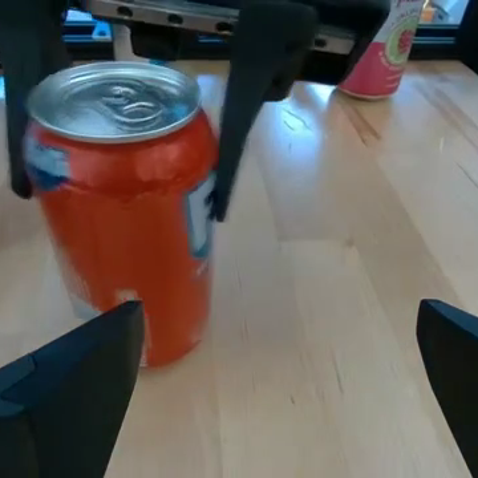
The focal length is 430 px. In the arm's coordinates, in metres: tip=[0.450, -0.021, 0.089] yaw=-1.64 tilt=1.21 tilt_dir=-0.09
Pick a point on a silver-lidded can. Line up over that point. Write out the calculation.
Silver-lidded can: pixel (113, 101)
Going straight down, the gripper lands at: (249, 471)
Gap right in the picture ≈ -0.051 m
Gap up in the picture ≈ 0.065 m
Picture right, in the arm's axes = (cos(yaw), sin(yaw)) = (cos(-1.64), sin(-1.64)) = (-0.069, -0.998)
Picture up, in the arm's axes = (-sin(yaw), cos(yaw)) = (0.998, -0.069)
Move = gap right · picture right + gap up · picture up = -0.051 · (-0.069, -0.998) + 0.065 · (0.998, -0.069) = (0.068, 0.046) m
Target = tip + move = (0.450, -0.021) + (0.068, 0.046) = (0.518, 0.025) m
Distance to move = √(0.068² + 0.046²) = 0.082 m
Lined up before the move (within 0.02 m)? 0.082 ≥ 0.02, so no
